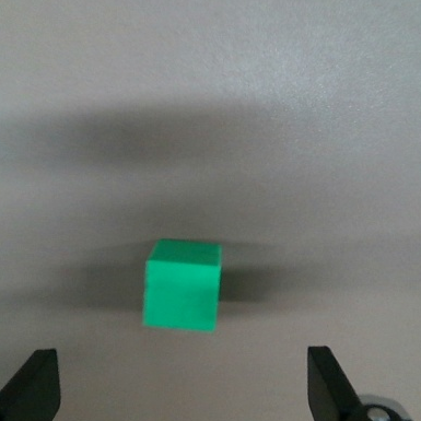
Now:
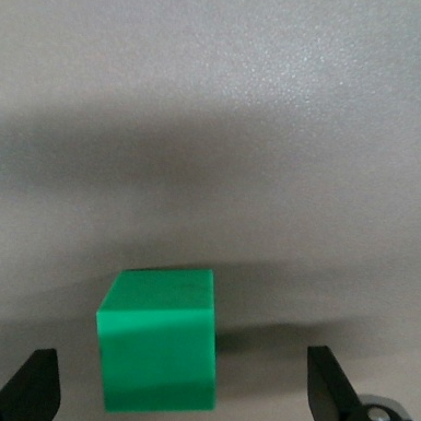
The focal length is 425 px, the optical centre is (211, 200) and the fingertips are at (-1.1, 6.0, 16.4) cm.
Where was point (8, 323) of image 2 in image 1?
[77, 266]
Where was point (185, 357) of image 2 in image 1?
[198, 296]
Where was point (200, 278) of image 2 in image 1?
[212, 248]
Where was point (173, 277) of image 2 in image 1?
[194, 243]
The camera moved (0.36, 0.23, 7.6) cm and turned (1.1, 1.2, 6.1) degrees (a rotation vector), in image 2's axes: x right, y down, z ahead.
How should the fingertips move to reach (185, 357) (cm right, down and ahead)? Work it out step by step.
Match in image 1: (198, 296)
Lens distortion: small
Corrected for the turn = (198, 296) rotated by (-1.1, -1.2, -6.1) degrees = (200, 306)
Shift in y = 306 - 357 = -51 px
Pixels from centre = 306 - 200 = 106 px
Depth = (focal length * move down - pixels from centre * move ahead) / shift = (425 * 0.23 - 106 * 7.6) / (-51) = (97.75 - 805.6) / (-51) = -707.85 / (-51) = 13.9 cm
Right of the camera = (x - centre x) * depth / focal length = (185 - 211) * 13.9 / 425 = -0.9 cm
Down from the camera = (y - centre y) * depth / focal length = (357 - 200) * 13.9 / 425 = 5.1 cm
From the fingertips = (right, down, depth) - fingertips = (-0.9, 5.1, 13.9) - (-1.1, 6.0, 16.4) = (0.2, -0.9, -2.5) cm
Between the fingers? maybe
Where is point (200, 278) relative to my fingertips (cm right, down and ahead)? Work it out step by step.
Match in image 1: (212, 248)
Lens distortion: small
Corrected for the turn = (212, 248) rotated by (-1.1, -1.2, -6.1) degrees = (209, 256)
Shift in y = 256 - 278 = -22 px
Pixels from centre = 256 - 200 = 56 px
Depth = (focal length * move down - pixels from centre * move ahead) / shift = (425 * 0.23 - 56 * 7.6) / (-22) = (97.75 - 425.6) / (-22) = -327.85 / (-22) = 14.9 cm
Right of the camera = (x - centre x) * depth / focal length = (200 - 211) * 14.9 / 425 = -0.4 cm
Down from the camera = (y - centre y) * depth / focal length = (278 - 200) * 14.9 / 425 = 2.7 cm
From the fingertips = (right, down, depth) - fingertips = (-0.4, 2.7, 14.9) - (-1.1, 6.0, 16.4) = (0.7, -3.3, -1.5) cm
Between the fingers? no
